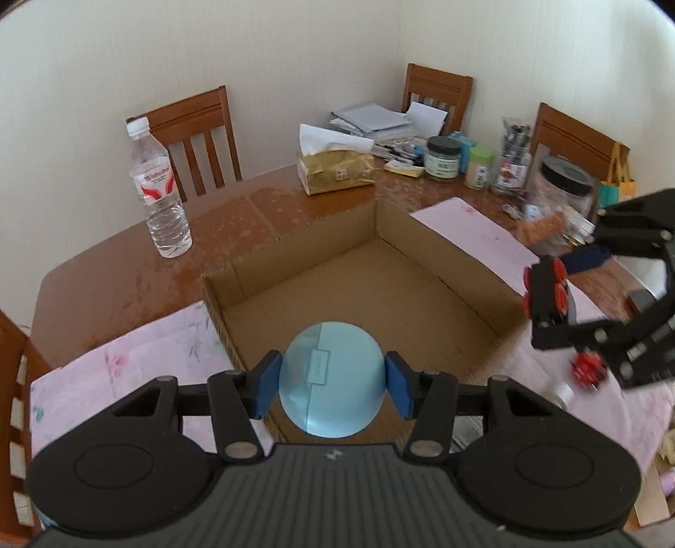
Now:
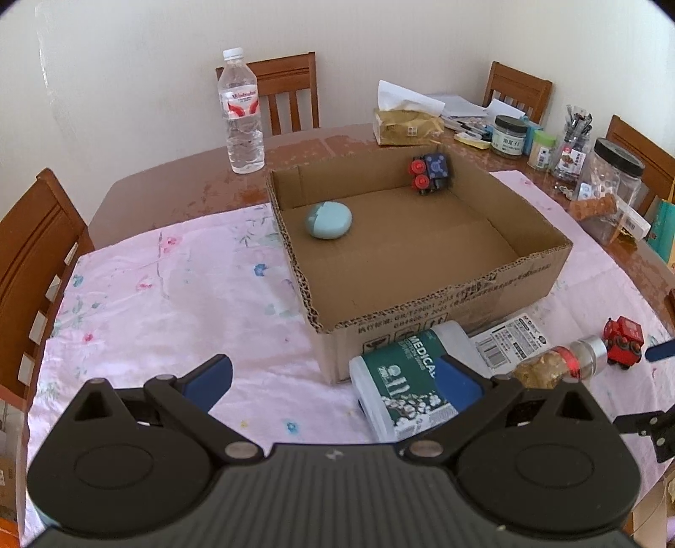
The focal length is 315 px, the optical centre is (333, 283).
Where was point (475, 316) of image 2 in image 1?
hidden
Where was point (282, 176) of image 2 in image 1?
[216, 279]
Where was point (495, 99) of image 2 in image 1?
[414, 102]
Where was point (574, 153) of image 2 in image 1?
[513, 167]
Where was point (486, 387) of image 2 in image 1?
on the gripper
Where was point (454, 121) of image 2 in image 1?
[381, 146]
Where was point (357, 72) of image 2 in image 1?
[270, 99]
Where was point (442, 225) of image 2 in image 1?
[395, 297]
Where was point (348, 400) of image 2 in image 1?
hidden
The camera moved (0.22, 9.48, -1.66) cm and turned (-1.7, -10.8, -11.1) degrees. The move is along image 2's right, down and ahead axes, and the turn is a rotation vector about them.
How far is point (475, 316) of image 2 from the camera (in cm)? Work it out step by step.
Match in image 1: hidden, so can't triangulate
Estimated depth: about 23.9 cm
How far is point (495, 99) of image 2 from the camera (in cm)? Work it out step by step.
Match in image 1: (414, 102)
Lens distortion: too large to triangulate
Estimated depth: about 117.9 cm
